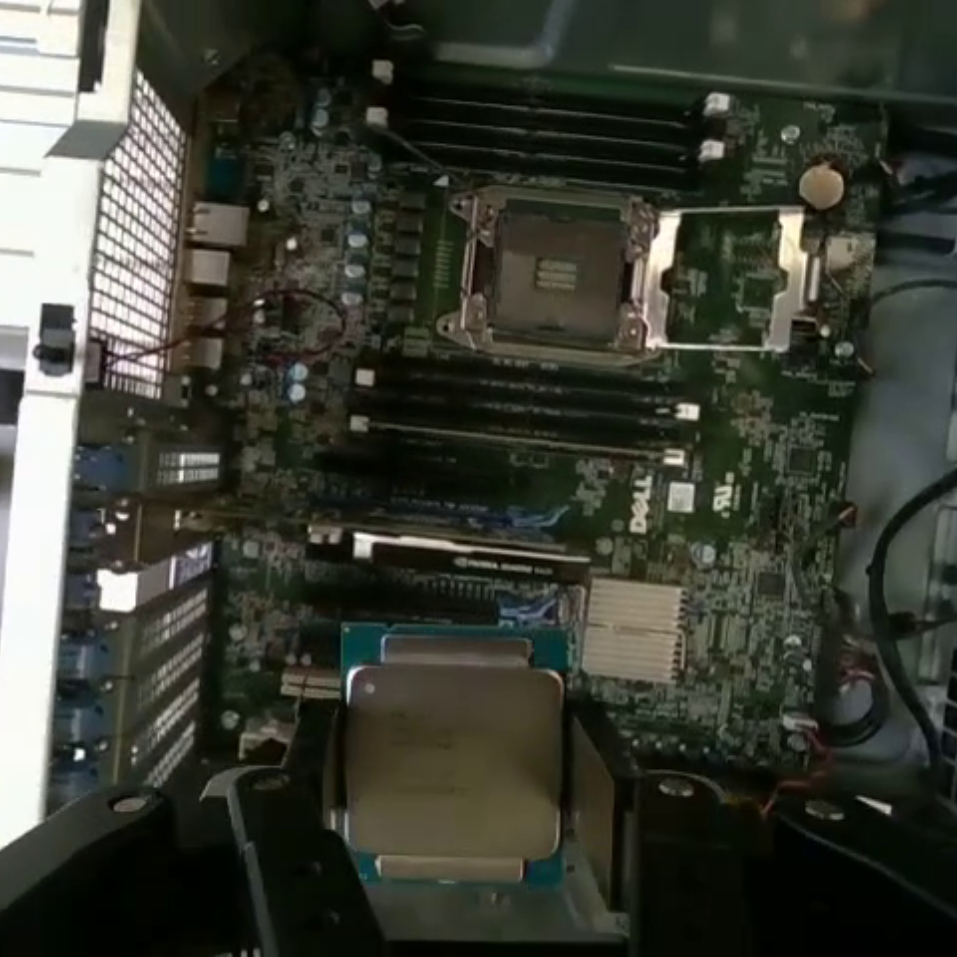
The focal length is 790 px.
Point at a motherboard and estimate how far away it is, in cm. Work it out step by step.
Location: (539, 369)
Edges: (219, 407), (848, 439)
Size in pixels = √((848 − 219)² + (439 − 407)²) = 630 px
Actual size ≈ 29.0 cm
Distance = focal length × actual size / size in pixels = 790 × 29.0 / 630 = 36.4 cm
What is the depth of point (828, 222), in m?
0.35
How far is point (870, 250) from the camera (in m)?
0.36
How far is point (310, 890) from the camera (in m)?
0.09
